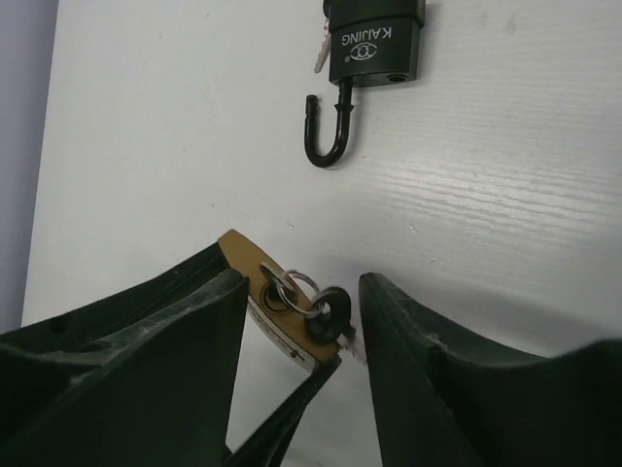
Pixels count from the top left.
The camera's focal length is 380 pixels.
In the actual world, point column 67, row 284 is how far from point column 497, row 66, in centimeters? 55.0 cm
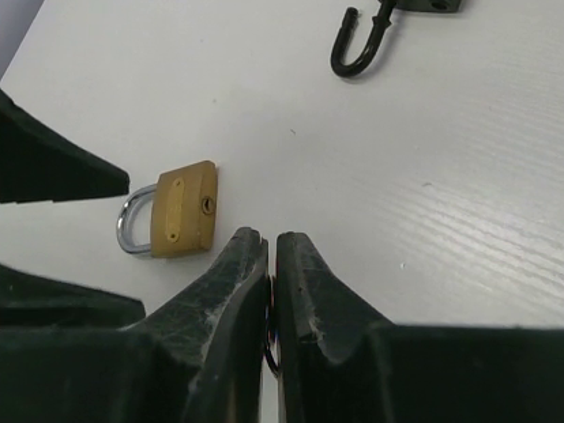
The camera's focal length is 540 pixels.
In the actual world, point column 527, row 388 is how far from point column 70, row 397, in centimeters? 2.7 cm
